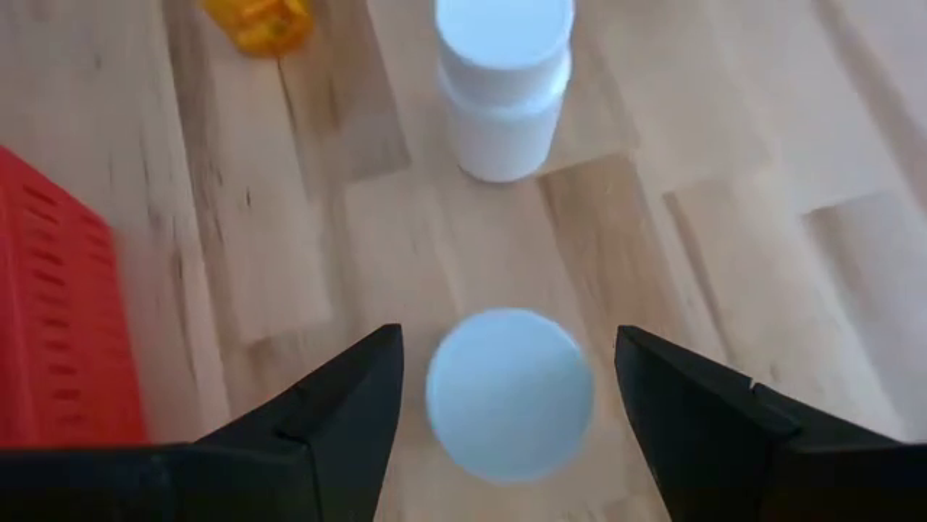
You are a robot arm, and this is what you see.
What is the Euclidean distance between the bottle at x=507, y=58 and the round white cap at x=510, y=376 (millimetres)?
76
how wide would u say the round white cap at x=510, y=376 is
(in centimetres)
3.5
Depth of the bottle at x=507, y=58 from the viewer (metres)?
0.115
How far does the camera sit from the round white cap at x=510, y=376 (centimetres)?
9.8
